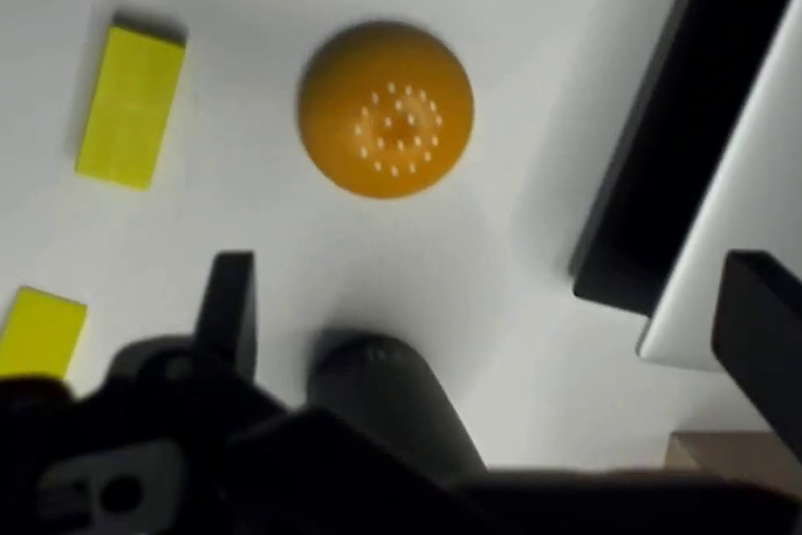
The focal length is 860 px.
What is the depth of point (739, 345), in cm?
15.2
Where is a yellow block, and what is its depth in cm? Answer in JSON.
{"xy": [136, 75], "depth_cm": 32.0}
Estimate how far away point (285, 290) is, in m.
0.370
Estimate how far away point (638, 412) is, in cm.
41.0
